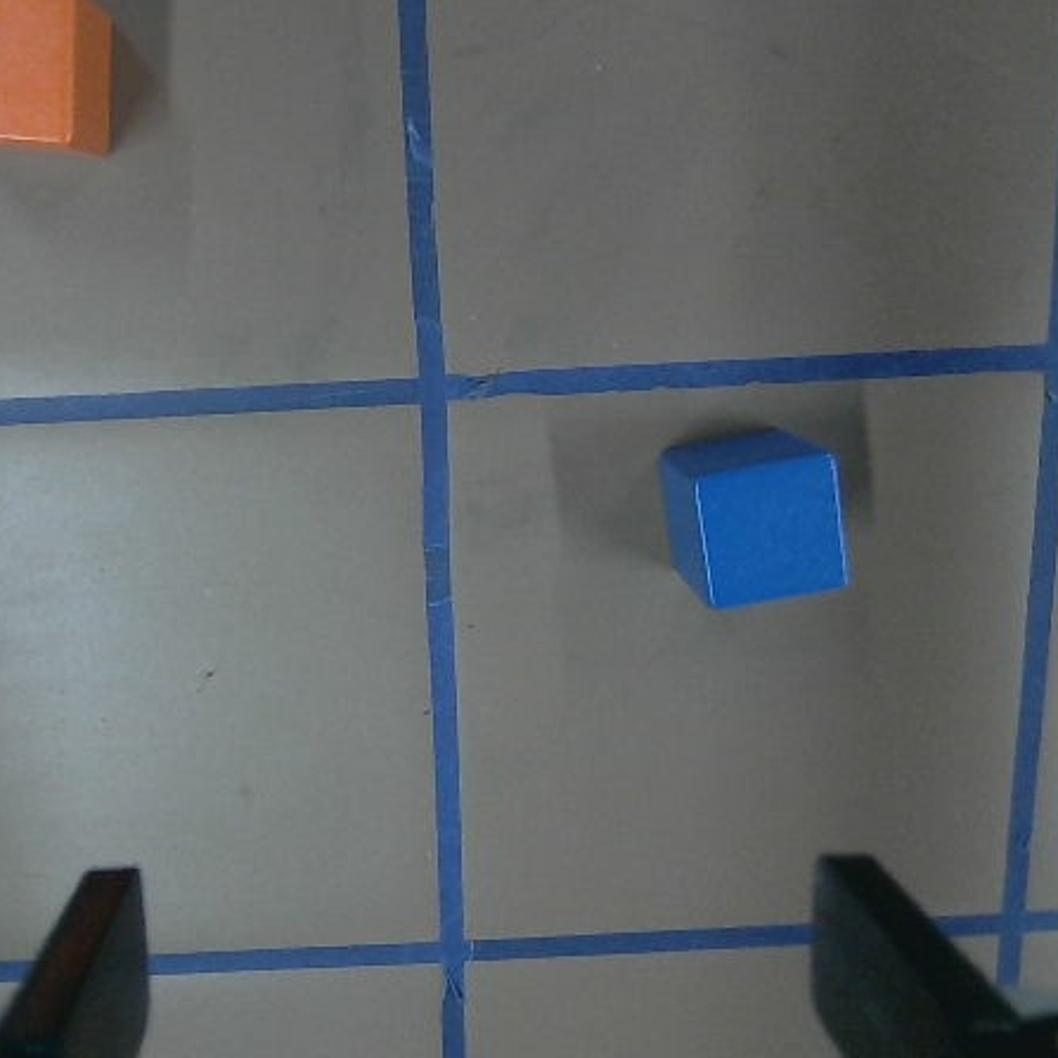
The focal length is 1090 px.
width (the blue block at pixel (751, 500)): 6cm
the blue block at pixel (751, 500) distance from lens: 37cm
